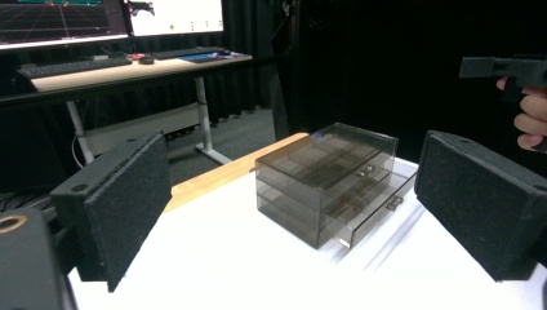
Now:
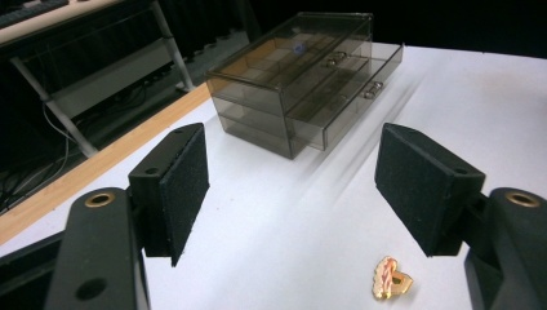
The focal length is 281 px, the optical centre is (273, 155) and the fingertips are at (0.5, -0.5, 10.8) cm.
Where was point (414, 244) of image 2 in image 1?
out of view
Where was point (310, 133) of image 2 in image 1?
[335, 228]
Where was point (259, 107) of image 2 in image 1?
[299, 199]
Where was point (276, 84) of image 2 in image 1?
[319, 185]
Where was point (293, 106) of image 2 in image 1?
[328, 204]
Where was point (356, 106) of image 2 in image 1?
[380, 214]
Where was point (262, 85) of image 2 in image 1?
[306, 183]
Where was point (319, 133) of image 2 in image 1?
[344, 230]
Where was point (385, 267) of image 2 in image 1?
out of view
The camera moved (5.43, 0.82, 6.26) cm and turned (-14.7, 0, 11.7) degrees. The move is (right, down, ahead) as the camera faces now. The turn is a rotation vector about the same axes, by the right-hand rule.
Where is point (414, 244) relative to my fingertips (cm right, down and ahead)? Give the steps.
Match in image 1: out of view, so can't triangulate
Depth ≈ 25.7 cm
Right of the camera ≈ 13.0 cm
Down from the camera ≈ 8.3 cm
From the fingertips = (right, down, depth) − fingertips = (13.0, 8.3, 25.7) − (0.5, -0.5, 10.8) = (12.5, 8.8, 14.9) cm
Would the fingertips close on that exact spot? no
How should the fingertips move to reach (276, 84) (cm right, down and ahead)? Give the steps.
Match in image 1: (319, 185)
Lens distortion: small
Without the rotation = (319, 185) rotated by (14.7, 0, -11.7) degrees = (317, 103)
Disparity in x = 317 − 276 = 41 px
Pixels from centre = 317 − 273 = 44 px
Depth = (focal length × move right − pixels from centre × move ahead) / disparity = (281 × 5.43 − 44 × 6.26) / 41 = (1525.83 − 275.44) / 41 = 1250.39 / 41 = 30.5 cm
Right of the camera = (x − centre x) × depth / focal length = (276 − 273) × 30.5 / 281 = 0.3 cm
Down from the camera = (y − centre y) × depth / focal length = (84 − 155) × 30.5 / 281 = -7.7 cm
From the fingertips = (right, down, depth) − fingertips = (0.3, -7.7, 30.5) − (0.5, -0.5, 10.8) = (-0.2, -7.2, 19.7) cm
Would the fingertips close on that exact spot? no
